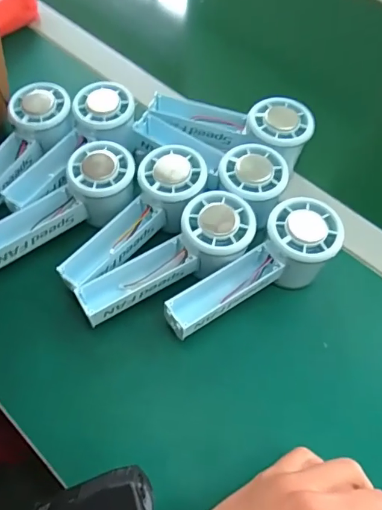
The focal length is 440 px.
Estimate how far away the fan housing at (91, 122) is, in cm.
40.7
